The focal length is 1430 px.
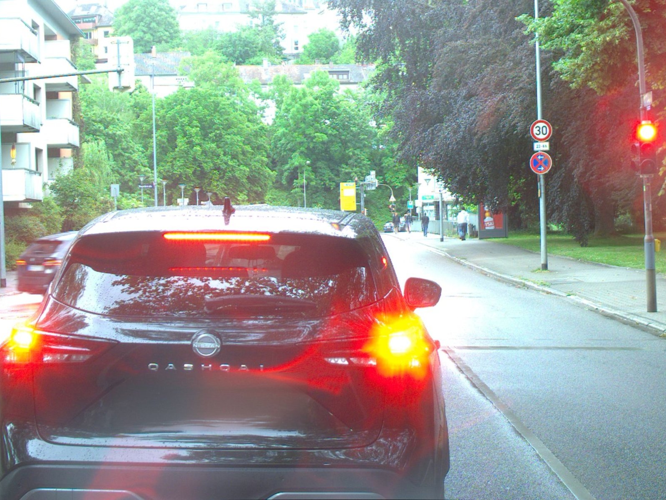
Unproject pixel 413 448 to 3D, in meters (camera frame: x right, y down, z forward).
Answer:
(0.29, 0.72, 5.19)

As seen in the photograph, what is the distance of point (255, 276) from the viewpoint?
17.1ft

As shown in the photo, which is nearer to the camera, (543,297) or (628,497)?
(628,497)

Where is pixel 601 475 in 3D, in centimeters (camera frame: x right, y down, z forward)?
(169, 141, 897)

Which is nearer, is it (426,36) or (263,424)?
(263,424)

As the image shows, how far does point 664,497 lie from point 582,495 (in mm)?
455

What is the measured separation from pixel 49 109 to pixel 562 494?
164 ft

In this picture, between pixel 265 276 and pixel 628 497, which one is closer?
pixel 265 276

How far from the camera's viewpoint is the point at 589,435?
1071 cm

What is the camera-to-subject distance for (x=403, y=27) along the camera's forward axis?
220ft

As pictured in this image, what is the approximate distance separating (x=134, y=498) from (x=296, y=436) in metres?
0.62

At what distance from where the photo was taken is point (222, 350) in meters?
5.12

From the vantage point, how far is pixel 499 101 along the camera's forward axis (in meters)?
54.5

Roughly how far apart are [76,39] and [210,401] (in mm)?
64495

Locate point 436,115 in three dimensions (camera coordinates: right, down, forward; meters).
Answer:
(4.31, -5.54, 59.12)

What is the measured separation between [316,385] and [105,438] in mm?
802

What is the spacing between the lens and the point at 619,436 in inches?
417

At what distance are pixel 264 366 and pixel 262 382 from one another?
0.06 meters

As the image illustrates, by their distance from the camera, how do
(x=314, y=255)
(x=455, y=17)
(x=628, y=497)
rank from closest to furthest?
(x=314, y=255)
(x=628, y=497)
(x=455, y=17)

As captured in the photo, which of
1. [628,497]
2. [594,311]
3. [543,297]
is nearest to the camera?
[628,497]

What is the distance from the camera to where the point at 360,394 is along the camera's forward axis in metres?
5.14

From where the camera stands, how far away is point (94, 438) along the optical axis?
17.0 ft

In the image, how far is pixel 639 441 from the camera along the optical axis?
10.3 m
